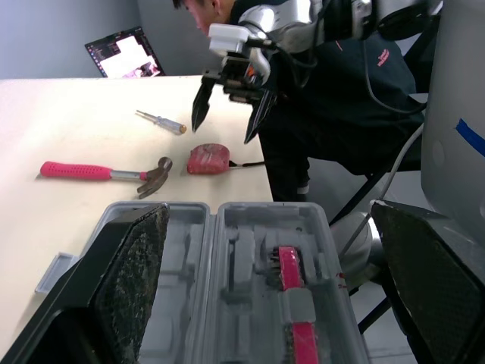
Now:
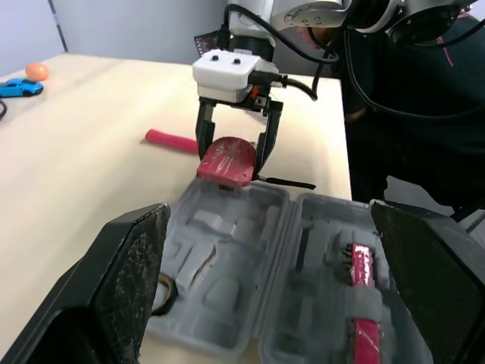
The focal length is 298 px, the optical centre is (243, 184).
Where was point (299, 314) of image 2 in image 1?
[238, 335]
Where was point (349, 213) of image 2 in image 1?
[271, 215]
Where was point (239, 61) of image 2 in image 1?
moved
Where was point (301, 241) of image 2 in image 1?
[229, 256]
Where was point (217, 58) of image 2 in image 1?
moved
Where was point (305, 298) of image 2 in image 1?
[240, 316]
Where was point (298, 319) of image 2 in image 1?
[237, 341]
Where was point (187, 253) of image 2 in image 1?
hidden
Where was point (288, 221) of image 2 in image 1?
[212, 238]
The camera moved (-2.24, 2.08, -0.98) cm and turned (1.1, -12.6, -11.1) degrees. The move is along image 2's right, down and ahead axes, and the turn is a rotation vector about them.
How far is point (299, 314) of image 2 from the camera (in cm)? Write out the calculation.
Same point in image 1: (238, 335)
Lens distortion: small
Corrected for the turn = (238, 335) rotated by (-1.1, 12.6, 11.1) degrees = (274, 346)
Shift in y = 346 − 314 = 32 px
Pixels from centre = 346 − 184 = 162 px
Depth = (focal length × move down − pixels from centre × move ahead) / shift = (298 × 2.08 − 162 × (-0.98)) / 32 = (619.84 − (-158.76)) / 32 = 778.6 / 32 = 24.3 cm
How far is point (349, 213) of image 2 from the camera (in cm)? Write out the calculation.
Same point in image 1: (271, 215)
Lens distortion: small
Corrected for the turn = (271, 215) rotated by (-1.1, 12.6, 11.1) degrees = (332, 234)
Shift in y = 234 − 213 = 21 px
Pixels from centre = 234 − 184 = 50 px
Depth = (focal length × move down − pixels from centre × move ahead) / shift = (298 × 2.08 − 50 × (-0.98)) / 21 = (619.84 − (-49)) / 21 = 668.84 / 21 = 31.8 cm
